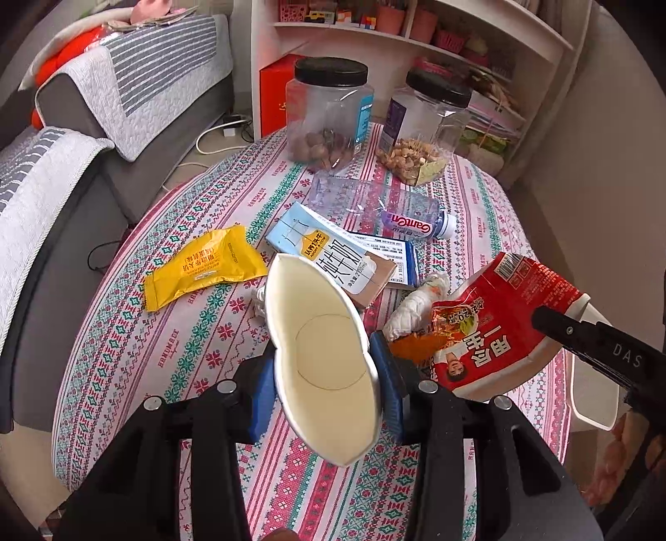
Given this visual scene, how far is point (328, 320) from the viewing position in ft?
0.346

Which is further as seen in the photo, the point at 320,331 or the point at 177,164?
the point at 177,164

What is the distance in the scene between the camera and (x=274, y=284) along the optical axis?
0.108 m

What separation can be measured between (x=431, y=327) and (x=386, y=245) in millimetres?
107

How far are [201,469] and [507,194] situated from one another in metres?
1.181

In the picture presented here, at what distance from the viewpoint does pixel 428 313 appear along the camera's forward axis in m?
0.220

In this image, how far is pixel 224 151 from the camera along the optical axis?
0.789 meters

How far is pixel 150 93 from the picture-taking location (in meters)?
0.398

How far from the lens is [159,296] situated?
0.207m

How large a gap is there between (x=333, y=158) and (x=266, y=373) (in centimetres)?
32.5

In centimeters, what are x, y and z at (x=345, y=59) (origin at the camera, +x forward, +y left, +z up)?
(25.6, -2.3, 29.3)

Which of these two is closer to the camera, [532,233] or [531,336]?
[531,336]

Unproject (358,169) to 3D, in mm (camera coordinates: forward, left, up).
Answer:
(359, -46, 159)

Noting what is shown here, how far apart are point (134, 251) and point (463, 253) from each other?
0.419 meters

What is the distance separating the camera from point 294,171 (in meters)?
0.355

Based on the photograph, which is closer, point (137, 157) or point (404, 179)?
point (404, 179)

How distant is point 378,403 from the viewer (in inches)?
3.38

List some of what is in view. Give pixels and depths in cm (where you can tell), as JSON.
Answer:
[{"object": "yellow wrapper", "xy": [204, 266], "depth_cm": 24.5}, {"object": "crumpled tissue", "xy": [416, 306], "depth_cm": 22.0}, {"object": "empty plastic bottle", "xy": [387, 208], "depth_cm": 27.1}, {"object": "grey sofa", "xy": [83, 146]}, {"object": "white paper cup", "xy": [320, 354], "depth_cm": 10.0}, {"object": "milk carton", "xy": [333, 258], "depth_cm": 22.8}]
